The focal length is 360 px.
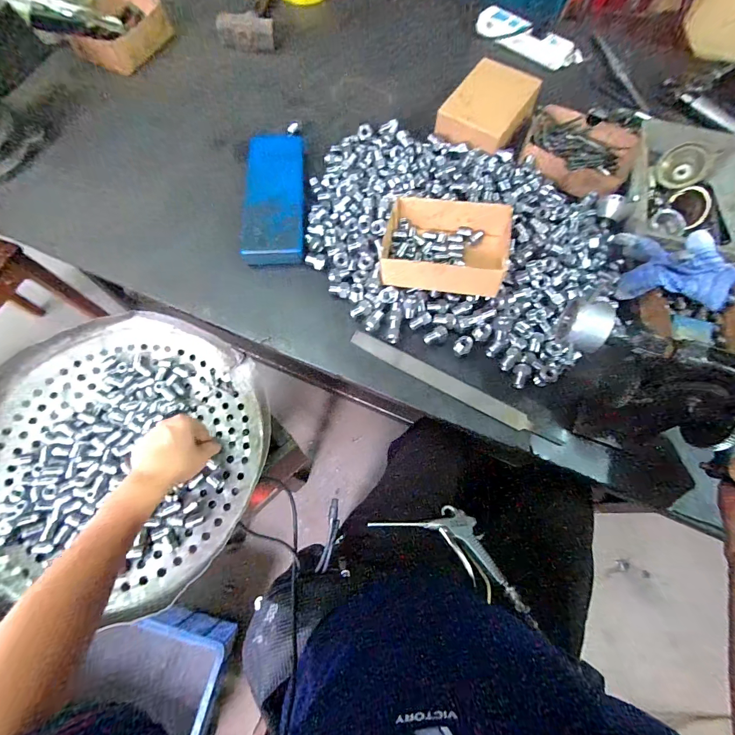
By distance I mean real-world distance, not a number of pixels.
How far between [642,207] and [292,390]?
0.884m

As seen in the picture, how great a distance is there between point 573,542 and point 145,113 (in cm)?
103.9

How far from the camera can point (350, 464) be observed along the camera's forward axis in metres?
1.006

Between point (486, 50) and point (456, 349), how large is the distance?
0.712 meters

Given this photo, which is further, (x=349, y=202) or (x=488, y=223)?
(x=349, y=202)

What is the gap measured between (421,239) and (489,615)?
1.729 ft

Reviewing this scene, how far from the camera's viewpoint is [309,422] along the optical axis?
1097mm

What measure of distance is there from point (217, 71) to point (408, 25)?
1.302 feet

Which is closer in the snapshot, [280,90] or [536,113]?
[536,113]

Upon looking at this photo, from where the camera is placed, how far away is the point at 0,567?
419mm

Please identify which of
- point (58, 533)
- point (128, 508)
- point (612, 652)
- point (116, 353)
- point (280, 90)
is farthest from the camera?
point (612, 652)

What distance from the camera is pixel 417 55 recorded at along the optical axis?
0.729m

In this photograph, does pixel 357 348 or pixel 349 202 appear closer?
pixel 357 348

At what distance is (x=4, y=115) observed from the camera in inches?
22.53

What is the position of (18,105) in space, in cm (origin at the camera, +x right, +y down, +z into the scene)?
(-57.7, -43.4, 59.2)

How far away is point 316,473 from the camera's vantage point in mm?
992

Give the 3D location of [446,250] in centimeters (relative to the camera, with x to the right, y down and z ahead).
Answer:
(11.0, -16.3, 49.3)

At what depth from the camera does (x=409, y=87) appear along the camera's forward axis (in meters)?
0.721

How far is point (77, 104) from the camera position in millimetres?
637

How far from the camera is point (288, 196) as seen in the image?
555mm

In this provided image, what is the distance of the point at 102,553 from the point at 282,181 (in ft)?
1.745

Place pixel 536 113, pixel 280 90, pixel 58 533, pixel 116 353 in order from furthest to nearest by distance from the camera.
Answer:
pixel 280 90 > pixel 536 113 > pixel 116 353 > pixel 58 533

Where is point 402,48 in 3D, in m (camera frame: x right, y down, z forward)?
(0.072, -0.645, 0.717)
